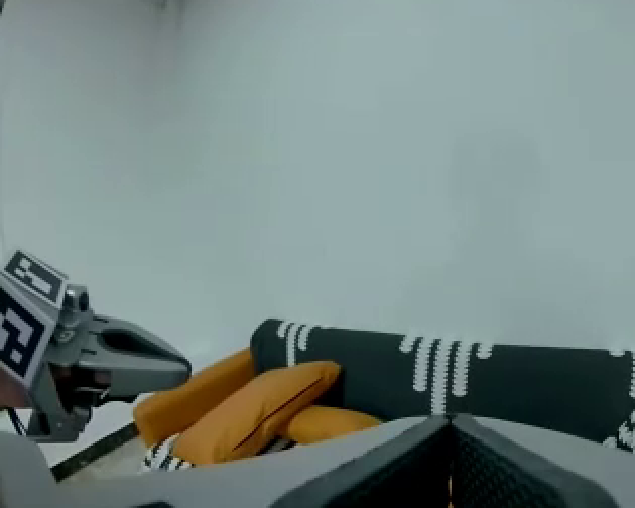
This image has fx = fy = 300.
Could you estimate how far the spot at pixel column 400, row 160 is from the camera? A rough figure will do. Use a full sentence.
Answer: In camera coordinates, the spot at pixel column 400, row 160 has a depth of 90 centimeters.
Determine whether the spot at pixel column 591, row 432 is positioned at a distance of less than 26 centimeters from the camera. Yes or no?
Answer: No
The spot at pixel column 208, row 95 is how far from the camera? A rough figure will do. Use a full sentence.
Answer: In this image, the depth of the spot at pixel column 208, row 95 is roughly 159 centimeters.
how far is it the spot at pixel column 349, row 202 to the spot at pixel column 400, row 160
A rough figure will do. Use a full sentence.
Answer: The distance separating the spot at pixel column 349, row 202 and the spot at pixel column 400, row 160 is roughly 23 centimeters.
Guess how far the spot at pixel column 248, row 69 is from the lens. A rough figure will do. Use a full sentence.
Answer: The spot at pixel column 248, row 69 has a depth from the camera of 135 centimeters.
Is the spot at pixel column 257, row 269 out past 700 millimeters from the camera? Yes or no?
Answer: Yes
